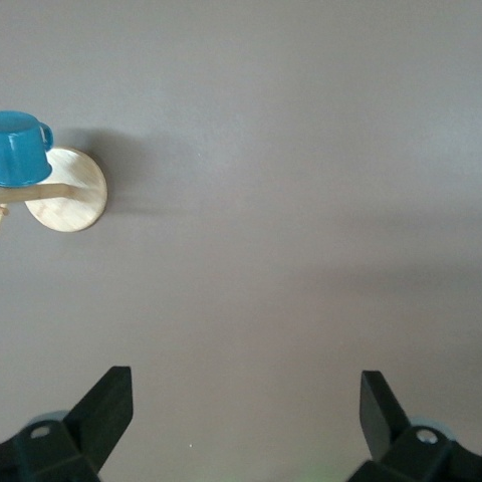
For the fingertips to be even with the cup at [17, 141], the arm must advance 0.289 metres.
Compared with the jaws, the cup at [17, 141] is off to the left.
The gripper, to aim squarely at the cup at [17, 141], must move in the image up.
